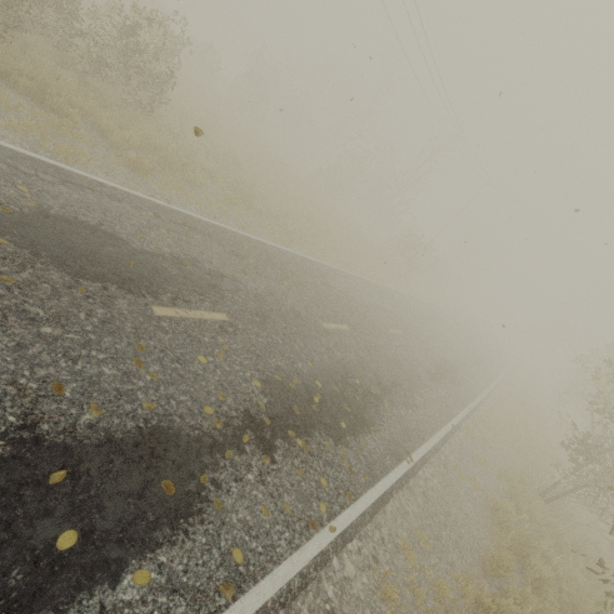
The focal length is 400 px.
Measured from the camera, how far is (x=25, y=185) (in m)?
5.98

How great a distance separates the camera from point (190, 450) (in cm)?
457

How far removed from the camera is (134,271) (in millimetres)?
6185

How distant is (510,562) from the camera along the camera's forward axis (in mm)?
7827

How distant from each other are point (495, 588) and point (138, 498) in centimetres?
690

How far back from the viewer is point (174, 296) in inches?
253

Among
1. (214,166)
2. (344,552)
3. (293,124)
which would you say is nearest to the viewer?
(344,552)

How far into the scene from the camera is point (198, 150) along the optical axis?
14.4 m

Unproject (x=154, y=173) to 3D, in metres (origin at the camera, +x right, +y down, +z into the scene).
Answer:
(-3.94, -3.51, 10.48)

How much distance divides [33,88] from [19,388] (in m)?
7.79

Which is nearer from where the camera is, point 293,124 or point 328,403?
point 328,403

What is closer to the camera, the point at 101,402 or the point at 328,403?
the point at 101,402

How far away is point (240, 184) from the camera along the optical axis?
1382cm

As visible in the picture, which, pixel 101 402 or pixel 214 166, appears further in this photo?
pixel 214 166

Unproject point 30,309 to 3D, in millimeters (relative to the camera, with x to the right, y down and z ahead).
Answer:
(-2884, 6, 4409)

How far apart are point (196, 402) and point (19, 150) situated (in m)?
5.18

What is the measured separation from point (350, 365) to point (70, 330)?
6.16m

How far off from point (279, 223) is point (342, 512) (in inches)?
452

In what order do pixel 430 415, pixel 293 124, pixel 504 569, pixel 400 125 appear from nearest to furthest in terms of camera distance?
pixel 504 569 → pixel 430 415 → pixel 293 124 → pixel 400 125

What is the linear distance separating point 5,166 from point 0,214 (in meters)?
1.37

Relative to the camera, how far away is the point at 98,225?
647cm

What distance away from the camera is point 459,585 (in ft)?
21.7
